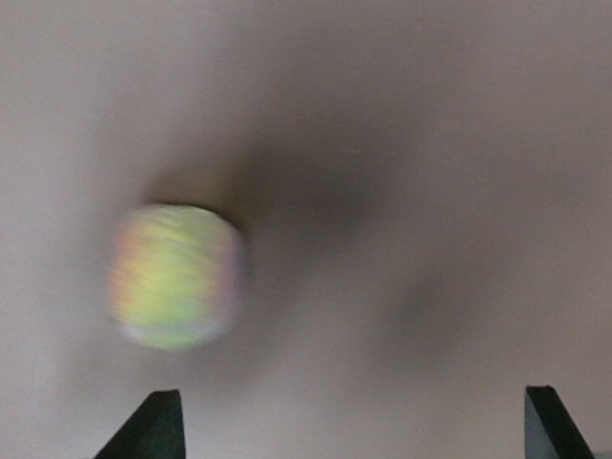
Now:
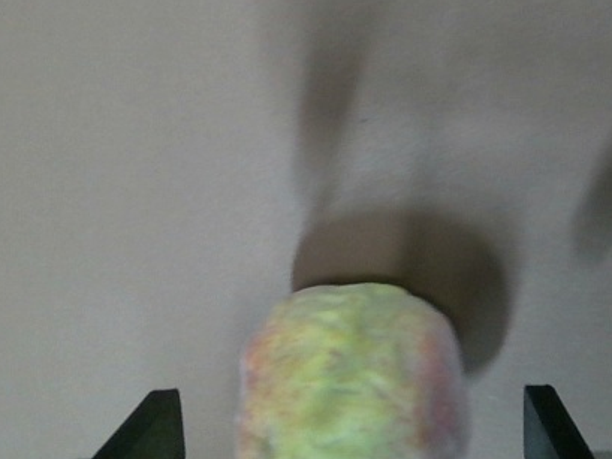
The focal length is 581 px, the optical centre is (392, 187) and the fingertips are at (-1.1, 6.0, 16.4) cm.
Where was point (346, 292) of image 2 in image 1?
[179, 218]
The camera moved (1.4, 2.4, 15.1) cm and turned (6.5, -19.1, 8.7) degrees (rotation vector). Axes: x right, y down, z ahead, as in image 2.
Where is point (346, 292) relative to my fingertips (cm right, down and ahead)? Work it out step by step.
Same point in image 1: (179, 218)
Lens distortion: small
Corrected for the turn = (179, 218) rotated by (-6.5, 19.1, -8.7) degrees = (391, 298)
Disparity in x = 391 - 346 = 45 px
Pixels from centre = 391 - 392 = -1 px
Depth = (focal length * move right - pixels from centre * move ahead) / disparity = (581 * 1.4 - (-1) * 15.1) / 45 = (813.4 - (-15.1)) / 45 = 828.5 / 45 = 18.4 cm
Right of the camera = (x - centre x) * depth / focal length = (346 - 392) * 18.4 / 581 = -1.5 cm
Down from the camera = (y - centre y) * depth / focal length = (292 - 187) * 18.4 / 581 = 3.3 cm
From the fingertips = (right, down, depth) - fingertips = (-1.5, 3.3, 18.4) - (-1.1, 6.0, 16.4) = (-0.4, -2.7, 2.0) cm
Is that point where the fingertips would close? no
